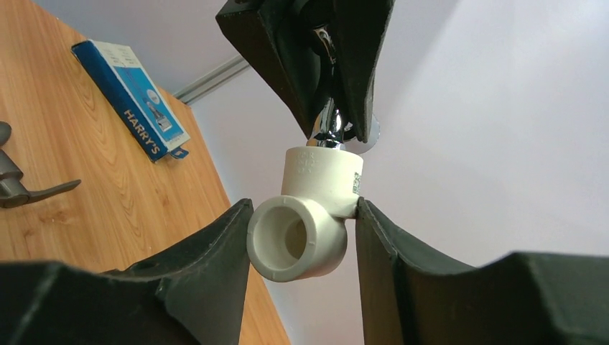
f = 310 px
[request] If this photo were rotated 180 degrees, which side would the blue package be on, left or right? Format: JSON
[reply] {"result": "right"}
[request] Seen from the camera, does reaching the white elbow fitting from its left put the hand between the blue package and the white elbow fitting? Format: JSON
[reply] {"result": "yes"}
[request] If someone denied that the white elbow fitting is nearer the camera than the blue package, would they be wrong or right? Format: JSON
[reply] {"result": "wrong"}
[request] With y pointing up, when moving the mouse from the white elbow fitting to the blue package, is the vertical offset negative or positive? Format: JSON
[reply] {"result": "positive"}
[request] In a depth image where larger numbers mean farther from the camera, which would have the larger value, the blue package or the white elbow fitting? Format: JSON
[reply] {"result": "the blue package"}
